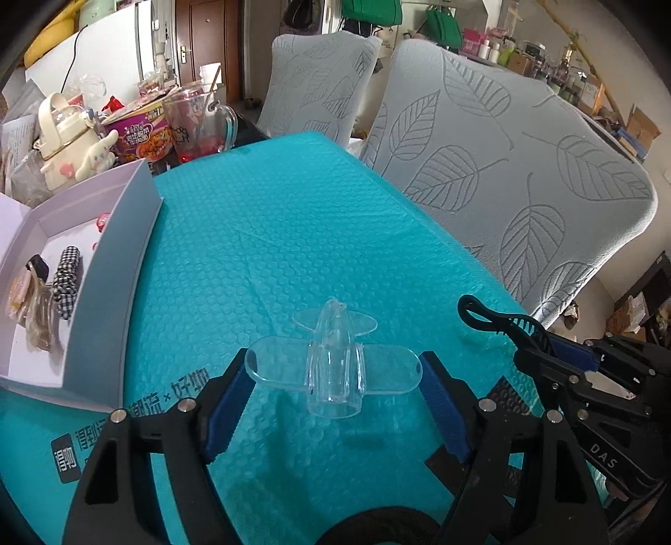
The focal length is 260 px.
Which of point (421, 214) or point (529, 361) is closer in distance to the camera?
point (529, 361)

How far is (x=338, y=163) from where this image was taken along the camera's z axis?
0.871 ft

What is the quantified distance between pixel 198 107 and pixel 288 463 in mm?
343

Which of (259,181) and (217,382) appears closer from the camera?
(217,382)

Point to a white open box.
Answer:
[109,268]

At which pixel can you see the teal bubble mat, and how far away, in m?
(273, 235), 0.207 m

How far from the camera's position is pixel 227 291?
17.3 cm

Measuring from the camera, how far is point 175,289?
170 millimetres

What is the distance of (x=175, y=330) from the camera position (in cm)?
15.2

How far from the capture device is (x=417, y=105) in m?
0.30

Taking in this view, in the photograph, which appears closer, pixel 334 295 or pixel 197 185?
pixel 334 295

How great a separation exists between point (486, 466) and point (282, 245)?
0.19 meters

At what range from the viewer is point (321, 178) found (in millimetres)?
251

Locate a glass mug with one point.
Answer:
[201, 126]

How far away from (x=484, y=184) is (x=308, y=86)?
1.710 ft

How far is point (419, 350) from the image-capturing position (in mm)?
160

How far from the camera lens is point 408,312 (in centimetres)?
17.5

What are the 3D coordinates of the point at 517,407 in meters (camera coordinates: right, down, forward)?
(0.132, 0.089, 0.134)

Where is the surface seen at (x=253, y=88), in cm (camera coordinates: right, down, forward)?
(-108.0, -260.7, 257.6)

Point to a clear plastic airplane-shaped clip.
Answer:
(334, 369)

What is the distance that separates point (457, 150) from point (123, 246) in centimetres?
39.8
